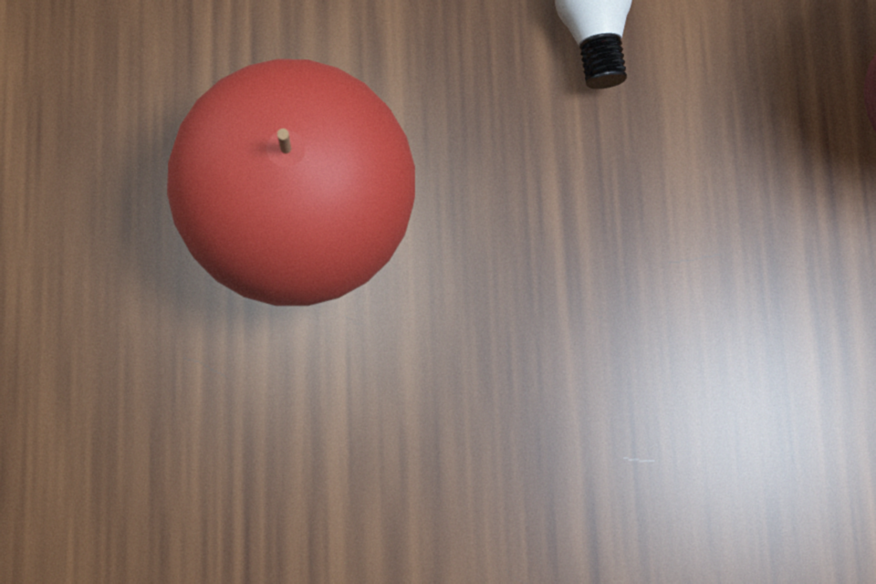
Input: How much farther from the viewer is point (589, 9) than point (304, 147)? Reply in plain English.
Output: About 2.1 inches.
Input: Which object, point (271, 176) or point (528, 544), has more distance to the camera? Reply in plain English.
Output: Point (528, 544) is deeper.
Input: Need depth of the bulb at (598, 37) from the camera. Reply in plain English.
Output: I'd say 12.2 inches.
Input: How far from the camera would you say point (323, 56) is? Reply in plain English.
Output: Depth: 12.6 inches.
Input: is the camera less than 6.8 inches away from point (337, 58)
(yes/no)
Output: no
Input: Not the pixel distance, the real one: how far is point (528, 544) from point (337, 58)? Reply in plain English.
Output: It comes to 5.7 inches.
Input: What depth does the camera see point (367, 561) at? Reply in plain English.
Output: The camera is 11.6 inches from point (367, 561).
